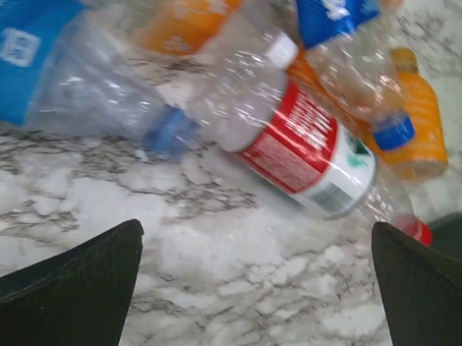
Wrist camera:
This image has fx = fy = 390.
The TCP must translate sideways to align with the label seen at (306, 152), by 3cm right.
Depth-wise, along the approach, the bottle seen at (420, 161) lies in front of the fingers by 13cm.
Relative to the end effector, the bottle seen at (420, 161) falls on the right.
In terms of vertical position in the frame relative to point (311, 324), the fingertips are further up.
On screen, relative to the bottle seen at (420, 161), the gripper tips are lower.
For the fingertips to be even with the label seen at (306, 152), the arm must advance 9cm.
